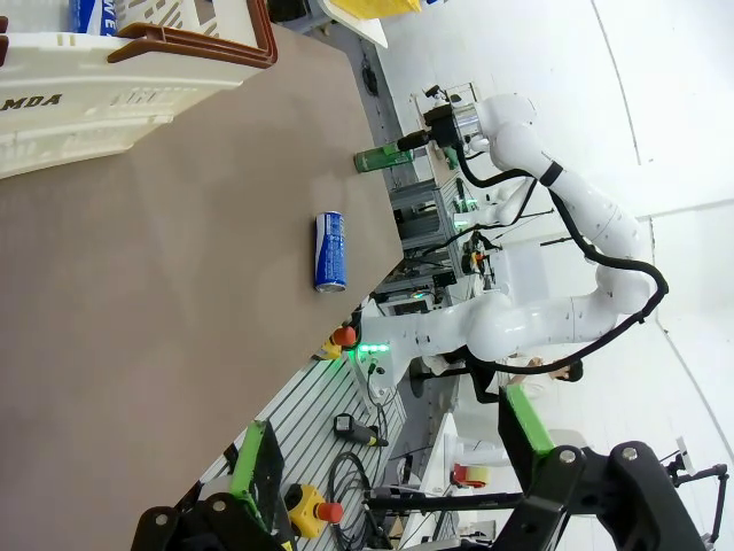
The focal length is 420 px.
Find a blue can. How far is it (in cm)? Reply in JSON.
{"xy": [332, 253], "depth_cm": 68.7}
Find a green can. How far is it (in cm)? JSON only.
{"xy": [382, 160], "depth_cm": 93.2}
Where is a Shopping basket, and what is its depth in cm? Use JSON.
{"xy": [126, 80], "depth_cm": 20.7}
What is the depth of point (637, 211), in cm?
357.9
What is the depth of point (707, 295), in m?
3.399
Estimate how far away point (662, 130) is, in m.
3.140
